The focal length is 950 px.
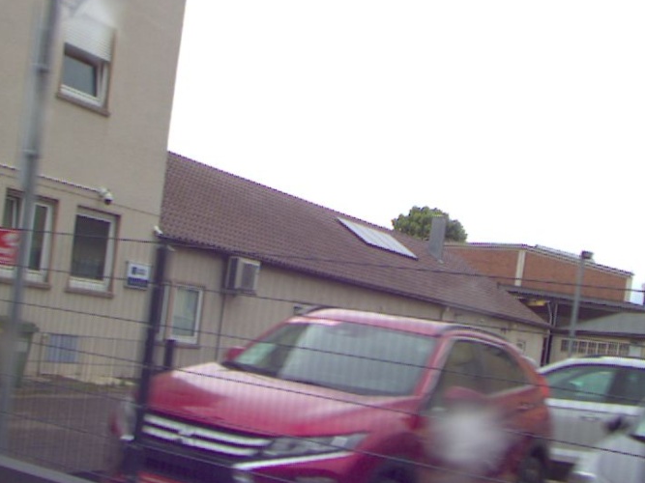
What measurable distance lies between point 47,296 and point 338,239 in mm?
17656

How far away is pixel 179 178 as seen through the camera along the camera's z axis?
26.7 meters

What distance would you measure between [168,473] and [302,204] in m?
29.4

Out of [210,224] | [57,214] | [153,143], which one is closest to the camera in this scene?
[57,214]

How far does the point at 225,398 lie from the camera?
552 cm

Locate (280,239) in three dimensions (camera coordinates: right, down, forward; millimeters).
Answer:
(-1216, -27, 27220)

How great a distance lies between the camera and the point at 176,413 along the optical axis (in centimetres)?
544

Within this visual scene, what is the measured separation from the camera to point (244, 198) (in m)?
29.5

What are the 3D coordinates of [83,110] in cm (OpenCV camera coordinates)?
(-408, -211, 1641)

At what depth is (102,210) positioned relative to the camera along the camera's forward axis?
16.9 meters

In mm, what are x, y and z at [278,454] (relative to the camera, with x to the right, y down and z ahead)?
(-241, 1084, 4957)

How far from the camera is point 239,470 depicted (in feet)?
16.1

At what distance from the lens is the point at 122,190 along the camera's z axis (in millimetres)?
17350

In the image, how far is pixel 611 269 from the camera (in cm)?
6328

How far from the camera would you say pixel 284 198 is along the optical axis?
33595 millimetres

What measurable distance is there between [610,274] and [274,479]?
61479 millimetres

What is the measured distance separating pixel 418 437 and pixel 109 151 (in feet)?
40.3

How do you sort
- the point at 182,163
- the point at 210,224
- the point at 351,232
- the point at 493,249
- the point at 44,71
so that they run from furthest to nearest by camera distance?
the point at 493,249 > the point at 351,232 > the point at 182,163 > the point at 210,224 > the point at 44,71

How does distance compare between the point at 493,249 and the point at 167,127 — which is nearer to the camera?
the point at 167,127

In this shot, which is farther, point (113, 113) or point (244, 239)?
point (244, 239)

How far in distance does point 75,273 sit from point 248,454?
14.4 metres

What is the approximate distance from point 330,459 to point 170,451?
2.90ft
